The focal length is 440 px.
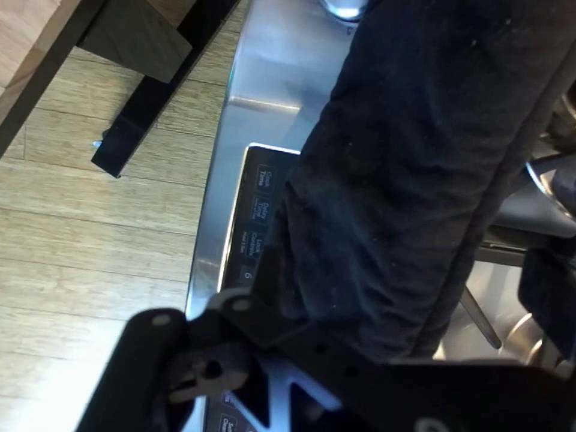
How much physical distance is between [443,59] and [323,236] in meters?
0.12

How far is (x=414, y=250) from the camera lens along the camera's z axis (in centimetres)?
17.6

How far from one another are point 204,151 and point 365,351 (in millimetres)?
1109

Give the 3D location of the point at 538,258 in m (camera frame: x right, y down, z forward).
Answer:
(0.084, 0.014, 0.143)

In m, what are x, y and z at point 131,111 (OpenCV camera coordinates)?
(-0.393, -0.263, 1.148)

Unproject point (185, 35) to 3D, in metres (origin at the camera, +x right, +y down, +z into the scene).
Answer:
(-0.246, -0.437, 1.090)

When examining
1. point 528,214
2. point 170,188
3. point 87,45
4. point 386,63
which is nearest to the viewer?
point 386,63

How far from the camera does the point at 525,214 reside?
29.2cm

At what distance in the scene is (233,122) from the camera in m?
0.32

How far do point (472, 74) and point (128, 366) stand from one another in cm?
14.2

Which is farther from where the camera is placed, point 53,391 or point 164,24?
point 53,391

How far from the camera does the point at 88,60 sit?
1201mm

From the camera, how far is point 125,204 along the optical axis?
4.236 feet

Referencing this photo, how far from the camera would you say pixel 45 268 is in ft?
4.42

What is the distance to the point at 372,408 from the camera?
0.07 m

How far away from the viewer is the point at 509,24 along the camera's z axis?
14.2cm

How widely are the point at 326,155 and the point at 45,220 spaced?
1290mm

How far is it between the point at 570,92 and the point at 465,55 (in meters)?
0.11

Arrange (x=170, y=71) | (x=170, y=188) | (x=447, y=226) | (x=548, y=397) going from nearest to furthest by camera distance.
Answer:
(x=548, y=397) < (x=447, y=226) < (x=170, y=71) < (x=170, y=188)

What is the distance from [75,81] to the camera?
3.991ft

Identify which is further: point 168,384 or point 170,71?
point 170,71

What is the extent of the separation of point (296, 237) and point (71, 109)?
1171 millimetres

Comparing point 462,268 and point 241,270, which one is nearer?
point 462,268
